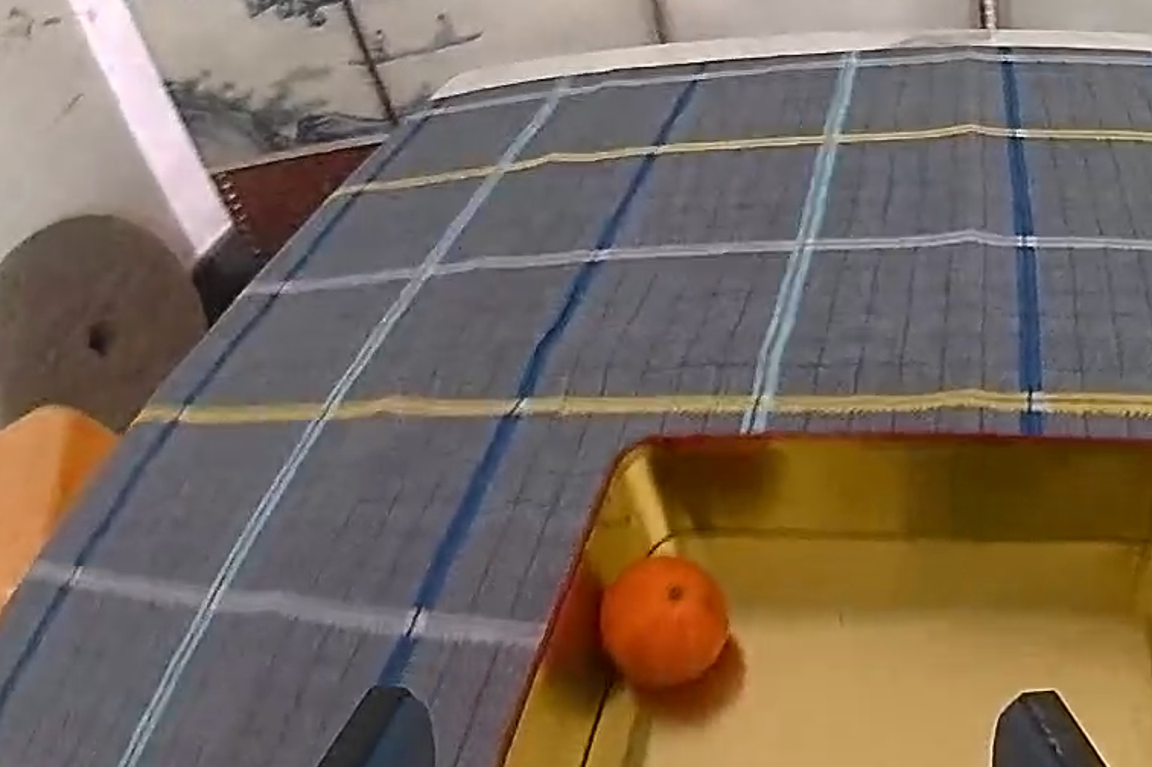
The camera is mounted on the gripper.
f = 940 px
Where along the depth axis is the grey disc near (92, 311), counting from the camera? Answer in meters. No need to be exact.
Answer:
1.34 m
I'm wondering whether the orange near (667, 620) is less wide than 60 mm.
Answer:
Yes
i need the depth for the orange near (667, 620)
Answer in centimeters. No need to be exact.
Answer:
26 cm
